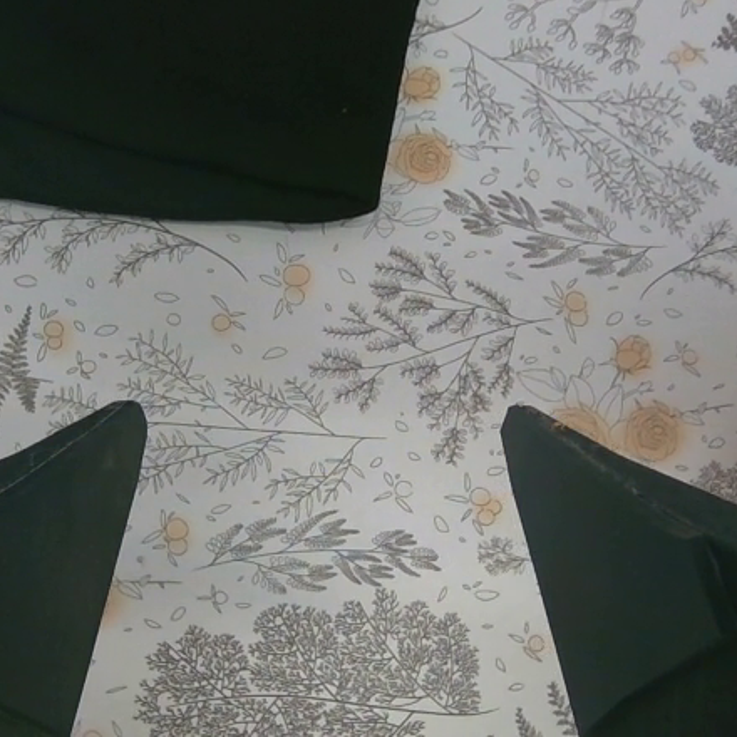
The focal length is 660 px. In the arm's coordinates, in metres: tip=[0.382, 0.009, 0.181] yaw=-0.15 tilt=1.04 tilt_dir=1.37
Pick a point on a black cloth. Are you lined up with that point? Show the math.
Black cloth: at (191, 76)
Where the gripper would land if it went straight down: (296, 435)
Gap right in the picture ≈ -0.053 m
Gap up in the picture ≈ 0.167 m
Picture right, in the arm's axes = (cos(yaw), sin(yaw)) = (cos(-0.15), sin(-0.15)) = (0.989, -0.149)
Picture up, in the arm's axes = (-sin(yaw), cos(yaw)) = (0.149, 0.989)
Move = gap right × picture right + gap up × picture up = -0.053 × (0.989, -0.149) + 0.167 × (0.149, 0.989) = (-0.028, 0.173) m
New position = tip + move = (0.382, 0.009) + (-0.028, 0.173) = (0.354, 0.182) m
Distance to move = √((-0.028)² + 0.173²) = 0.175 m
Lined up (within 0.02 m)? 0.175 ≥ 0.02, so no
